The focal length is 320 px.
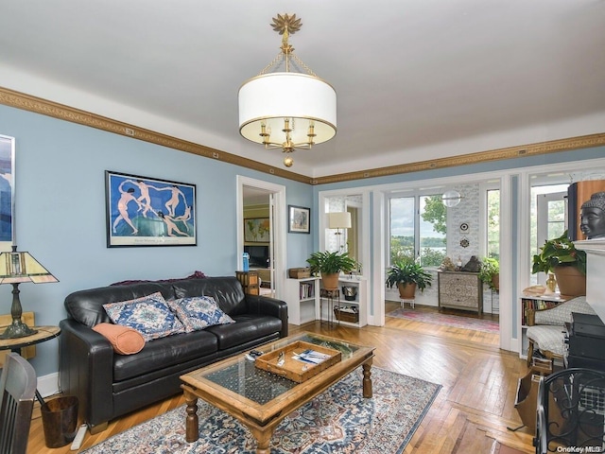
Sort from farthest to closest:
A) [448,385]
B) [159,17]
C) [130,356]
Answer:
[448,385], [130,356], [159,17]

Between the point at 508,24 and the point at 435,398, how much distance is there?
275 centimetres

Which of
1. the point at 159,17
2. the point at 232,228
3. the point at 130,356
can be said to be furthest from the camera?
the point at 232,228

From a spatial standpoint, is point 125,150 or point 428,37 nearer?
point 428,37

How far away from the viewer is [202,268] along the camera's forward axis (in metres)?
3.80

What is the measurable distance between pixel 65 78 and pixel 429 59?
2878 mm

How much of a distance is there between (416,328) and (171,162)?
405 cm

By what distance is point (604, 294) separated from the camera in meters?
1.67

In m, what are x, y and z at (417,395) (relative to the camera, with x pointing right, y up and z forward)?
(0.96, -1.41, 2.66)

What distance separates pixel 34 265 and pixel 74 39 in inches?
60.7

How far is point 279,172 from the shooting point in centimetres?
493

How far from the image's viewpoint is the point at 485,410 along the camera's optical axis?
2449 mm

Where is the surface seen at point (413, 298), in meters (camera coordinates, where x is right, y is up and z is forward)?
(2.19, -1.41, 6.29)

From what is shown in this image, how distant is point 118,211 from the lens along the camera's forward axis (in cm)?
305

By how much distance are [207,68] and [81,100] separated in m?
1.31

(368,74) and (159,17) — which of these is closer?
(159,17)

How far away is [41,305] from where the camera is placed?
8.52ft

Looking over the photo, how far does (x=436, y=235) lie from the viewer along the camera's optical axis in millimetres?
6504

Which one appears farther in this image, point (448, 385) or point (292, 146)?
point (448, 385)

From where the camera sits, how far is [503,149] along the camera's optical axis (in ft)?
12.8

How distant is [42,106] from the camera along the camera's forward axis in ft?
8.59

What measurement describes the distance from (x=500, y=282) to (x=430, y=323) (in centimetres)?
145

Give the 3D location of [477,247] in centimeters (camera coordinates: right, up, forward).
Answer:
(327, -38, 595)
